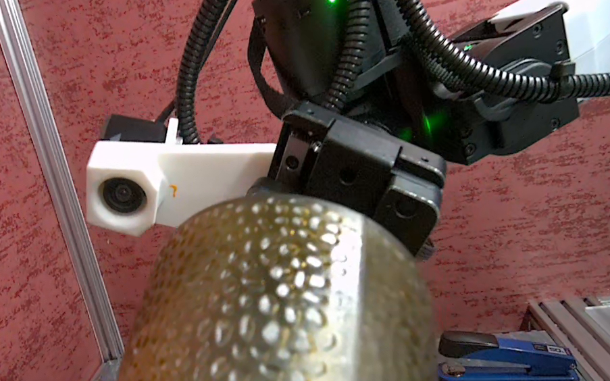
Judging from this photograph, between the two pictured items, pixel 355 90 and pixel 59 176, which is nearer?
pixel 355 90

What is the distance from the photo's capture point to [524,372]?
613 mm

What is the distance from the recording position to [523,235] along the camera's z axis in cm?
76.5

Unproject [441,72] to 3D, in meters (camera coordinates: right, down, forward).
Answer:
(0.064, -0.053, 0.252)

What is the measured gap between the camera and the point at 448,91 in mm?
255

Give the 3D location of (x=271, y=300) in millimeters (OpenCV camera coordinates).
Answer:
(-6, 18, 78)

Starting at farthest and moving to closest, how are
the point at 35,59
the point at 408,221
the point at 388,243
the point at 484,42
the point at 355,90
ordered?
1. the point at 35,59
2. the point at 484,42
3. the point at 355,90
4. the point at 408,221
5. the point at 388,243

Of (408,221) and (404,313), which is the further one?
(408,221)

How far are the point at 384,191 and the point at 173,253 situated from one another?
0.097m

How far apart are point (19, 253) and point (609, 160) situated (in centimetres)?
85.6

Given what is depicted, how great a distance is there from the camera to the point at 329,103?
216 millimetres

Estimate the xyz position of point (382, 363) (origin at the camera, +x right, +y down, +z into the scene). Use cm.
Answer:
(1.2, 2.8, 7.9)

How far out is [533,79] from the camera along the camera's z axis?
0.821 ft

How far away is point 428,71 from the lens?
0.837ft

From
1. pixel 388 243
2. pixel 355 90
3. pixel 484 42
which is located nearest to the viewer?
pixel 388 243

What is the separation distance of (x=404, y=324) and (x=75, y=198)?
2.559 ft

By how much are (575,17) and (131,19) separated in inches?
23.47

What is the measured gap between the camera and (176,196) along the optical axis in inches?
7.94

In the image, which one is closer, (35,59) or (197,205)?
(197,205)

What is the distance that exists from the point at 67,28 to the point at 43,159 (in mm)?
201

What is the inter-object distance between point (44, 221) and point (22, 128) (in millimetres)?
145

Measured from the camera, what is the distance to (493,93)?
0.805 feet

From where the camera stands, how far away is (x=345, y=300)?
0.082 meters
